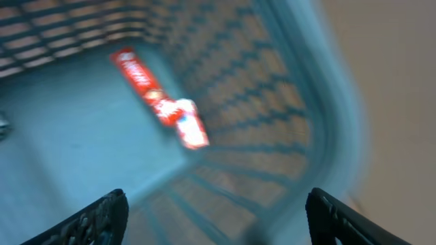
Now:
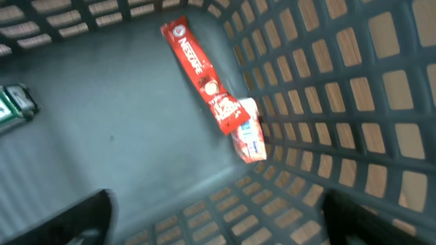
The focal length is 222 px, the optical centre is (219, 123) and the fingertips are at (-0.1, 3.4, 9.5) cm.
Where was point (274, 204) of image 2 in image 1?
[220, 178]
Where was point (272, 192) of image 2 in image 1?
[218, 170]
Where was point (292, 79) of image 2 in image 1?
[217, 76]
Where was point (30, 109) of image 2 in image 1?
[6, 127]
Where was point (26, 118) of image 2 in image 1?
[2, 136]
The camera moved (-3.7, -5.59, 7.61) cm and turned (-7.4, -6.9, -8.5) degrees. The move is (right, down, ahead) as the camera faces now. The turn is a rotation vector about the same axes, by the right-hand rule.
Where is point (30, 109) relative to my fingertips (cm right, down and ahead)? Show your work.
Same point in image 1: (6, 127)
Lens distortion: small
Corrected for the turn = (6, 127) rotated by (7.4, 6.9, 8.5) degrees = (53, 72)
Parallax in y = 72 − 109 = -37 px
Pixels from centre = 72 − 123 = -51 px
Depth = (focal length × move down − pixels from centre × move ahead) ÷ parallax = (222 × (-5.59) − (-51) × 7.61) ÷ (-37) = (-1240.98 − (-388.11)) ÷ (-37) = -852.87 ÷ (-37) = 23.1 cm
Right of the camera ≈ -19.9 cm
Down from the camera ≈ -1.5 cm
From the fingertips = (right, down, depth) − fingertips = (-19.9, -1.5, 23.1) − (-0.1, 3.4, 9.5) = (-19.8, -4.9, 13.6) cm
Is that point where the fingertips would close? no
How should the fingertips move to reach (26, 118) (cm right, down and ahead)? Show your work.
Same point in image 1: (2, 136)
Lens distortion: small
Corrected for the turn = (2, 136) rotated by (7.4, 6.9, 8.5) degrees = (50, 80)
Parallax in y = 80 − 118 = -38 px
Pixels from centre = 80 − 123 = -43 px
Depth = (focal length × move down − pixels from centre × move ahead) ÷ parallax = (222 × (-5.59) − (-43) × 7.61) ÷ (-38) = (-1240.98 − (-327.23)) ÷ (-38) = -913.75 ÷ (-38) = 24.0 cm
Right of the camera ≈ -21.1 cm
Down from the camera ≈ -0.5 cm
From the fingertips = (right, down, depth) − fingertips = (-21.1, -0.5, 24.0) − (-0.1, 3.4, 9.5) = (-21.0, -3.9, 14.5) cm
Is that point where the fingertips would close? no
